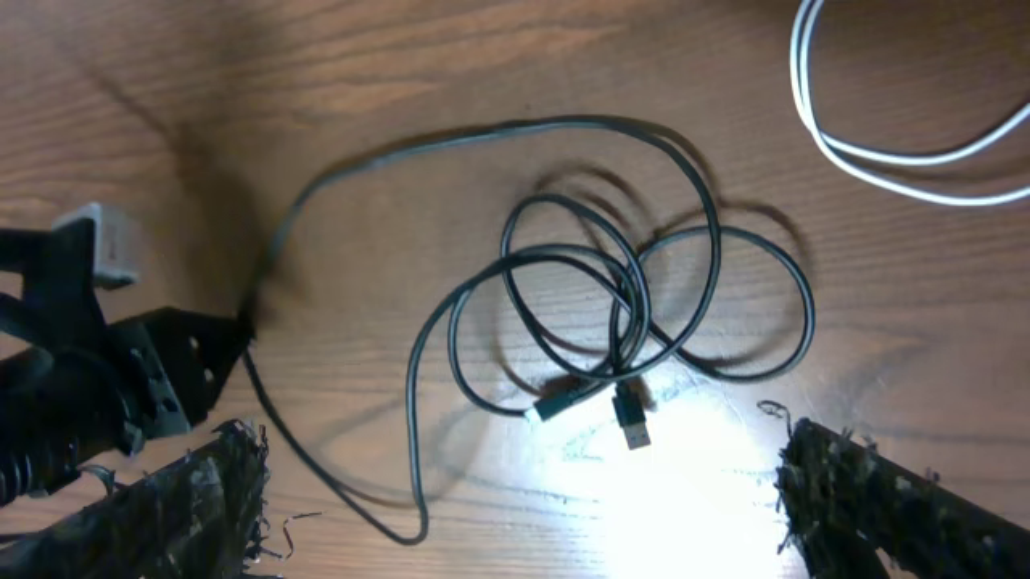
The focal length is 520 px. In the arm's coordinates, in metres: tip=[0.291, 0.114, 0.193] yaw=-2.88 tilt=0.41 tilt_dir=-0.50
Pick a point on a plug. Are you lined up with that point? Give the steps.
Plug: pixel (628, 402)
Where the gripper would land: (624, 299)
Gap right in the picture ~ 0.004 m
Gap up in the picture ~ -0.058 m
Picture right, in the arm's axes = (cos(yaw), sin(yaw)) = (cos(-2.88), sin(-2.88)) = (-0.966, -0.259)
Picture up, in the arm's axes = (-sin(yaw), cos(yaw)) = (0.259, -0.966)
Move = gap right * picture right + gap up * picture up = 0.004 * (-0.966, -0.259) + (-0.058) * (0.259, -0.966) = (-0.019, 0.055) m
Target = tip + move = (0.291, 0.114) + (-0.019, 0.055) = (0.272, 0.169) m
Distance to move = sqrt((-0.019)**2 + 0.055**2) = 0.058 m
Lined up (within 0.02 m)? 0.058 >= 0.02, so no
